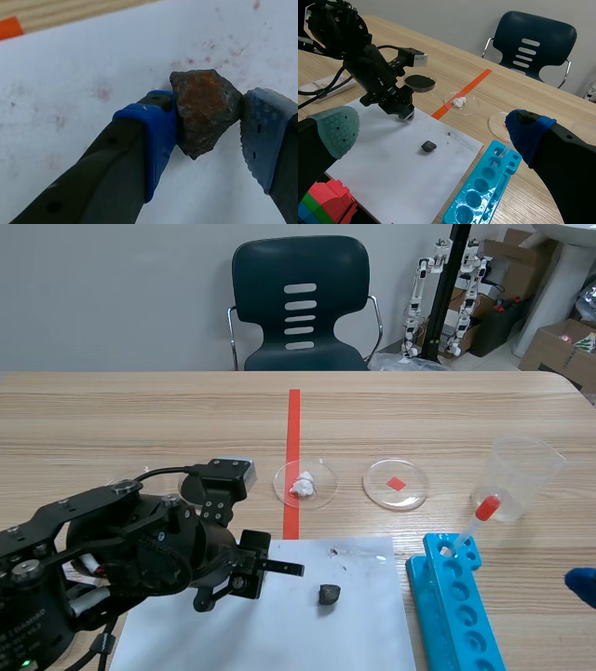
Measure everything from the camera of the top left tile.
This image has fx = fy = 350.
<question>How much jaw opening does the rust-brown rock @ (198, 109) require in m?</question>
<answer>0.025 m</answer>
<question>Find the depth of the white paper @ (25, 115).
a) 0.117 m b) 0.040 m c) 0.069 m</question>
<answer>a</answer>
